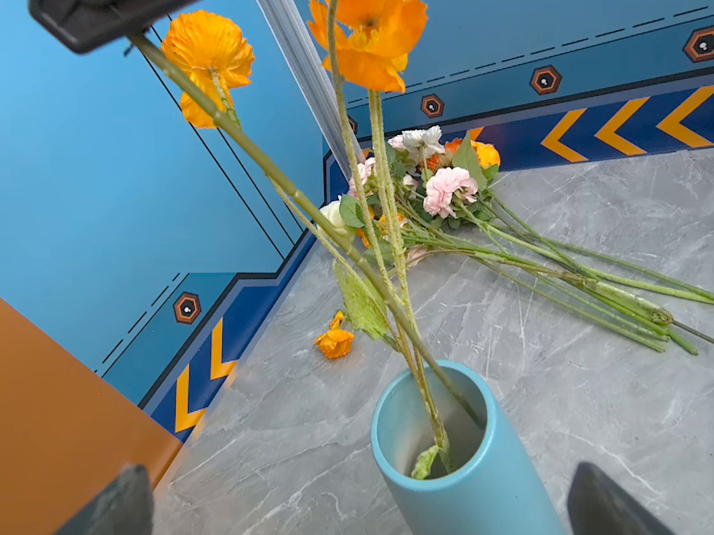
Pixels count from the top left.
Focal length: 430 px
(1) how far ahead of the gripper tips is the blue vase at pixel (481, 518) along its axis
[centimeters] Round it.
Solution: ~7 cm.
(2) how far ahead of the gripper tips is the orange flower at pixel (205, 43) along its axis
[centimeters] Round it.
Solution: ~26 cm.
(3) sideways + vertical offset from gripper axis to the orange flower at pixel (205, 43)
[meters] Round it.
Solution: 0.10 m left; 0.07 m up.
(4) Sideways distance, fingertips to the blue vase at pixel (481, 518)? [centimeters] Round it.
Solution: 6 cm right.
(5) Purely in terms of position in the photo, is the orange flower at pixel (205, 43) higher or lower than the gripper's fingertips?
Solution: Higher.
